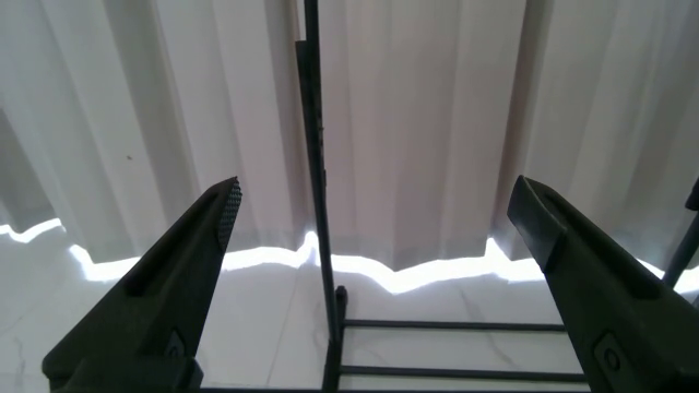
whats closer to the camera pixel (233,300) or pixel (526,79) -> Pretty sure it's pixel (526,79).
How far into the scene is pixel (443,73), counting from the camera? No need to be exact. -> The camera is 886 mm from pixel (443,73).
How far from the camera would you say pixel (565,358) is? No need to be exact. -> Maybe 884 mm.
